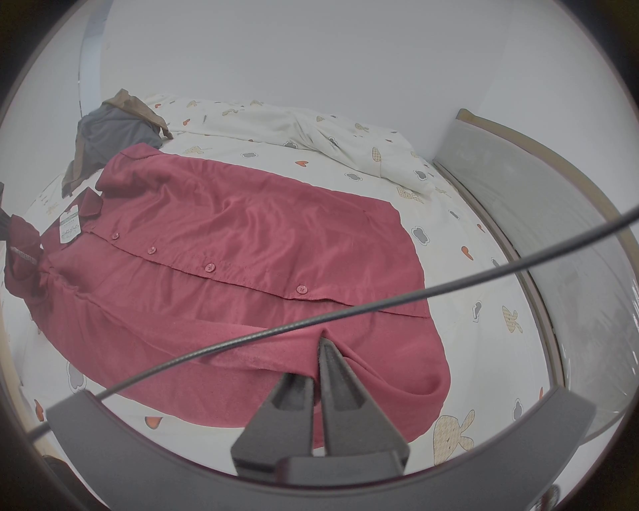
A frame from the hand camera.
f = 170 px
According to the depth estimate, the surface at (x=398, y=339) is 6.3 inches from the camera.
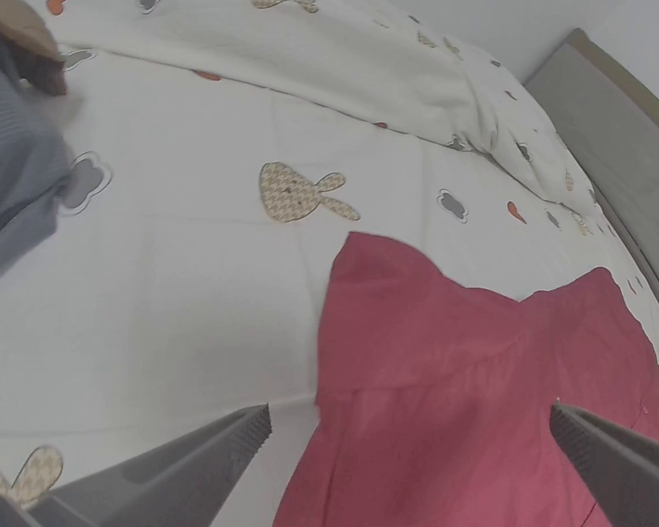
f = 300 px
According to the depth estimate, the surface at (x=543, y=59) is 33.2 inches from the camera.
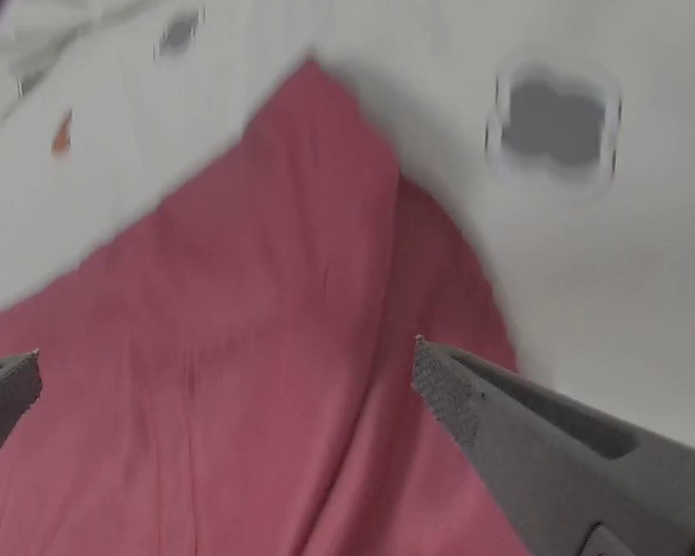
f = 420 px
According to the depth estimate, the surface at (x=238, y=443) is 6.5 inches from the camera.
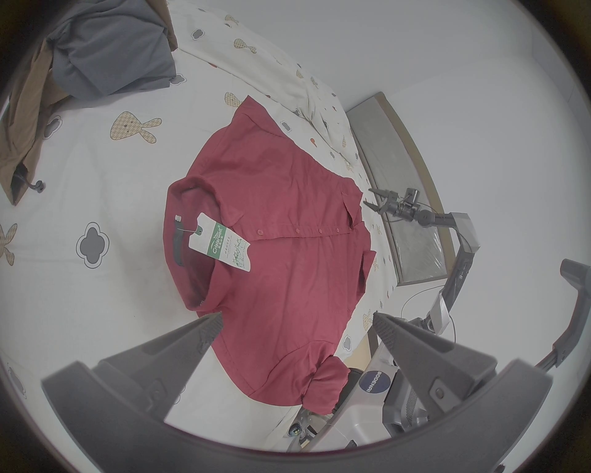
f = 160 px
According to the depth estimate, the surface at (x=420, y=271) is 35.1 inches from the camera.
